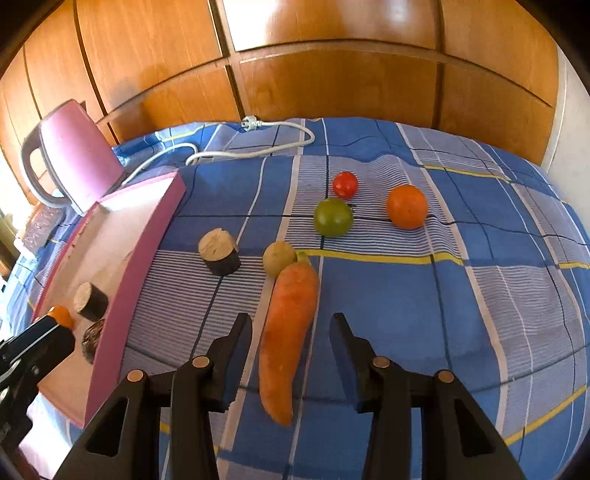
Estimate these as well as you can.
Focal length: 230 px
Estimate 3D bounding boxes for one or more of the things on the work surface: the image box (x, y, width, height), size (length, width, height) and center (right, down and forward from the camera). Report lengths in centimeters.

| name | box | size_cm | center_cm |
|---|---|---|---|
| orange carrot | [259, 252, 60, 174] | [10.3, 2.6, 2.4] | [-0.4, 5.6, 12.5] |
| green lime | [313, 198, 40, 39] | [3.0, 2.2, 2.6] | [3.1, -1.6, 18.7] |

